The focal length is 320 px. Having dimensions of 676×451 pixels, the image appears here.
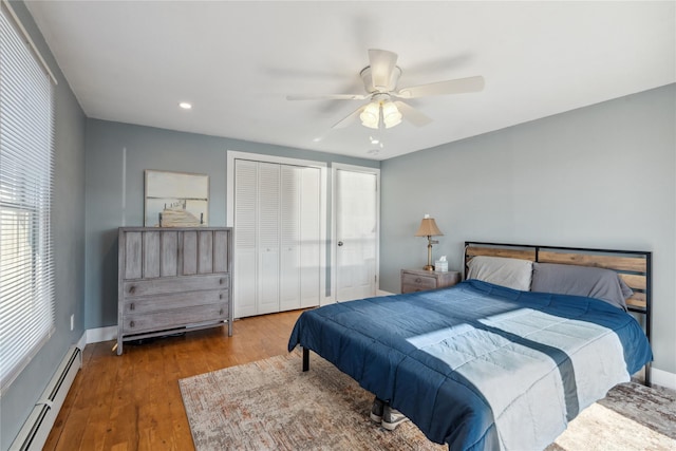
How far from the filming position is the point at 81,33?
6.27ft

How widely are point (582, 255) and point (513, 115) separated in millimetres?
1511

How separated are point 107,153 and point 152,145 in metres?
0.46

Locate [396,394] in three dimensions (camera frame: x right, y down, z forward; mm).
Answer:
(313, 901, 1695)

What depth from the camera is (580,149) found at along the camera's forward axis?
3.05m

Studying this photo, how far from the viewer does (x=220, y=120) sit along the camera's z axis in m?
3.48

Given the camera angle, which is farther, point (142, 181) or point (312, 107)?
point (142, 181)

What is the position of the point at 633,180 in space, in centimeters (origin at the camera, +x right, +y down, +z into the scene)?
(252, -39, 272)

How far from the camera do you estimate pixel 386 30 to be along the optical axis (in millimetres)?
1845

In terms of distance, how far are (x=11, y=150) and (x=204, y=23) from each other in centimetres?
118

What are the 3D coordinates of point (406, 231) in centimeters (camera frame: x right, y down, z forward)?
(108, 10, 504)

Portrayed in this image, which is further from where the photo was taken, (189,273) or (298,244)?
(298,244)

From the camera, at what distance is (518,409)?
1451 mm

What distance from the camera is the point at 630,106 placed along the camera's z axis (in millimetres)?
2727

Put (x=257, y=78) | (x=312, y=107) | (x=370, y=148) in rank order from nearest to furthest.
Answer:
(x=257, y=78), (x=312, y=107), (x=370, y=148)

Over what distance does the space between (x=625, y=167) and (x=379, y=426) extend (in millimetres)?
2951

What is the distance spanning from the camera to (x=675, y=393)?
95.7 inches

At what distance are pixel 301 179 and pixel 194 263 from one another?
1.97 metres

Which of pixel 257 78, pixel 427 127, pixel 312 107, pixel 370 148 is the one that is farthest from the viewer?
pixel 370 148

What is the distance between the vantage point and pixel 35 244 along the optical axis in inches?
74.7

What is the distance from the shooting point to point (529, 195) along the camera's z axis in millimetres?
3459

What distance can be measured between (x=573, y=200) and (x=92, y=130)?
16.5 feet
